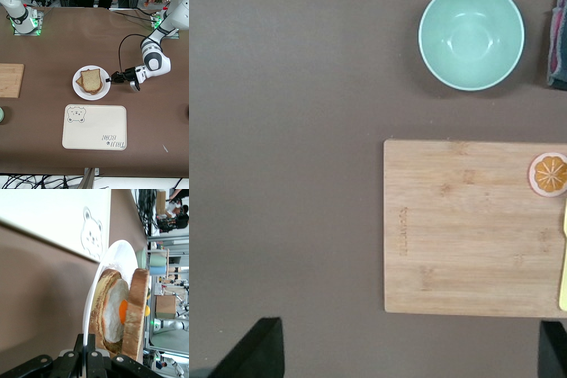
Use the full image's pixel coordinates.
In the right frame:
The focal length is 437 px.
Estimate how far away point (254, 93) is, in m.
0.566
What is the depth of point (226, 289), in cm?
61.6
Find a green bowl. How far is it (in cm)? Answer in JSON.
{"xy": [470, 35], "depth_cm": 53.4}
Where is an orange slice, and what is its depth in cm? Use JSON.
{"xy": [551, 173], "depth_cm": 55.4}
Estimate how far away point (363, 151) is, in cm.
57.5
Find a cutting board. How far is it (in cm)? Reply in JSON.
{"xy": [510, 228], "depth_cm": 57.3}
